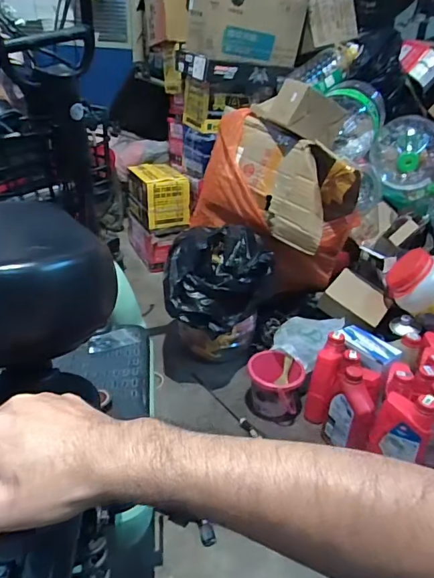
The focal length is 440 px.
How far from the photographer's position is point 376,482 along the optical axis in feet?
0.790

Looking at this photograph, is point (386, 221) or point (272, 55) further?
point (272, 55)

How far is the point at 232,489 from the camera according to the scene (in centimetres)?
24.9

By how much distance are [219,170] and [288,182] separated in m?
0.291

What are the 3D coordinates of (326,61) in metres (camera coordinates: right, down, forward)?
(0.475, -0.989, 1.917)

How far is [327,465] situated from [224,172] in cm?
135.2

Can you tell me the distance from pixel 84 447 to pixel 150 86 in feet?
8.002

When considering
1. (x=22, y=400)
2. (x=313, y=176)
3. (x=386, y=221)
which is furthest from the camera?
(x=386, y=221)

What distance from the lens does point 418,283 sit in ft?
4.129

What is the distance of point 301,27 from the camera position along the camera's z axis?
1910mm

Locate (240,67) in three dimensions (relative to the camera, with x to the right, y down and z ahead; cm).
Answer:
(9.5, -91.1, 181.4)

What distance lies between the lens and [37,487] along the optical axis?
26.1 centimetres

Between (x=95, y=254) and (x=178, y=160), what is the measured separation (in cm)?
203.3

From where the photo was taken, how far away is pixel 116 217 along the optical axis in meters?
2.753

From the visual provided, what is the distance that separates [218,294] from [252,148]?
1.682ft

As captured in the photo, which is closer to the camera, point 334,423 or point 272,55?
point 334,423

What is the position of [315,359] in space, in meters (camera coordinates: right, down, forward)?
(0.273, 0.196, 1.223)

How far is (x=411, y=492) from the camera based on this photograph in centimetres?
23.4

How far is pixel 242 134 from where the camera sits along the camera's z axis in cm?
145.1

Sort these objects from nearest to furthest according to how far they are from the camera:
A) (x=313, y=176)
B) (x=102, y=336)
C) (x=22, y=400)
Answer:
(x=22, y=400)
(x=102, y=336)
(x=313, y=176)

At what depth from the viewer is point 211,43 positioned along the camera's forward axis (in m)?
1.799

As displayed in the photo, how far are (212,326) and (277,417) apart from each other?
301mm
